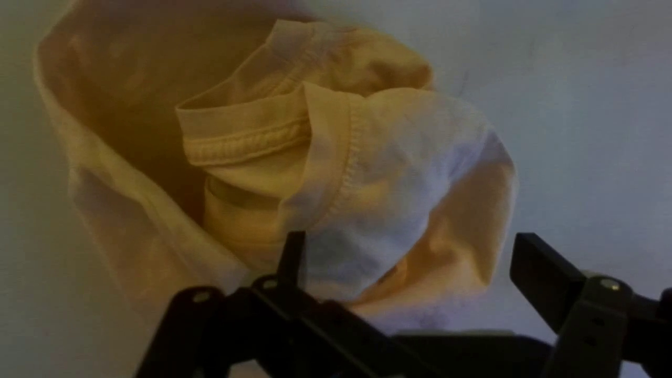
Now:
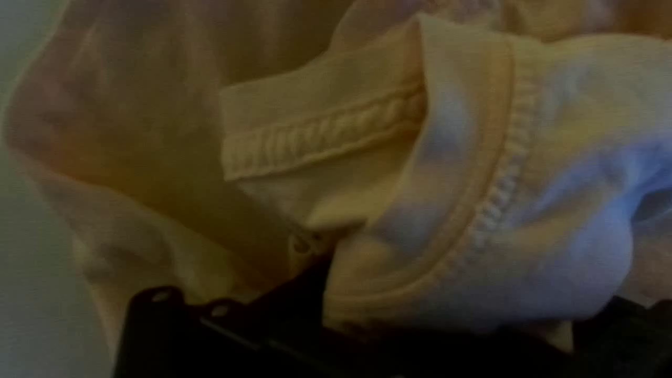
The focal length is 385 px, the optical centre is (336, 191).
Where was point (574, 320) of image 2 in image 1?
on the gripper
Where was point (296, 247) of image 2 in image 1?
[210, 188]
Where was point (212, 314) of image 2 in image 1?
on the gripper
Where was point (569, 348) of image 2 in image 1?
on the gripper
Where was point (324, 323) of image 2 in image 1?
on the gripper
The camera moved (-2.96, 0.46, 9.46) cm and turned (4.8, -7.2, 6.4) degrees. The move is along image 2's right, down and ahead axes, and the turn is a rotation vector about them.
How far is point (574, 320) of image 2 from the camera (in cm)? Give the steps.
Match in image 1: it moves with the camera, so can't triangulate
Depth by eye ≈ 9.1 cm
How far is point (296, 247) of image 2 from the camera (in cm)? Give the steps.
Match in image 1: (210, 188)
Lens distortion: small
Without the rotation = (210, 188) rotated by (-4.8, 7.2, -6.4) degrees = (263, 231)
Shift in x = 263 − 296 = -33 px
Pixels from centre = 263 − 336 = -73 px
Depth = (focal length × move right − pixels from centre × move ahead) / shift = (385 × (-2.96) − (-73) × 9.46) / (-33) = (-1139.6 − (-690.58)) / (-33) = -449.02 / (-33) = 13.6 cm
